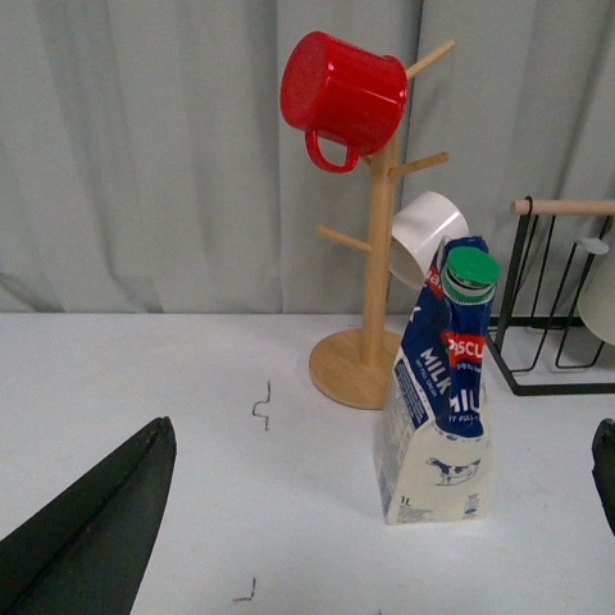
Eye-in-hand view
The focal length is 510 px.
> Towing the red mug and the wooden mug tree away from the lens together, is the wooden mug tree the trailing one?
no
> Would the red mug need a longer hook than the wooden mug tree to pull it in to the camera?
no
> Counting pixel rows from the top of the image, which of the wooden mug tree or the red mug has the higher row index?
the wooden mug tree
> In top-left-origin pixel coordinates, would checking whether the y of the wooden mug tree exceeds the y of the red mug return true?
yes
